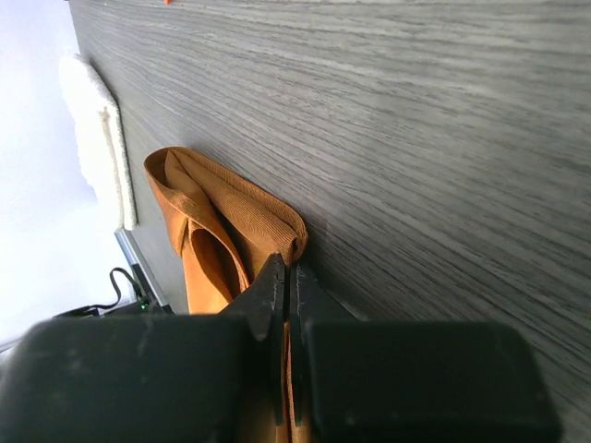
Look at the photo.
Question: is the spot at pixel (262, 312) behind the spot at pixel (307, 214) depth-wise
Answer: no

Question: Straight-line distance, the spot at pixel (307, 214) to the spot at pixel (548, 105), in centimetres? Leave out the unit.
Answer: 9

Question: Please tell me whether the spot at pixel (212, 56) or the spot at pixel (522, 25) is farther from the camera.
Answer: spot at pixel (212, 56)

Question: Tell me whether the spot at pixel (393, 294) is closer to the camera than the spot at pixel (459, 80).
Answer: no

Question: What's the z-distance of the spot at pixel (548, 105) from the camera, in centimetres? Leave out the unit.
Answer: 7

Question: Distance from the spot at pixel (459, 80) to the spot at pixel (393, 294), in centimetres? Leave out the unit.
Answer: 6

